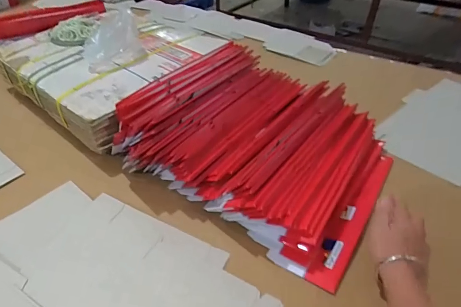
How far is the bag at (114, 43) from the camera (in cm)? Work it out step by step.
Opposite edges: (82, 53), (138, 33)
Actual span ≈ 13.7 cm
Apparent span = √((138 − 82)² + (53 − 33)²) = 59 px
Focal length ≈ 330 px
Depth = focal length × actual span / apparent span = 330 × 13.7 / 59 = 76.6 cm
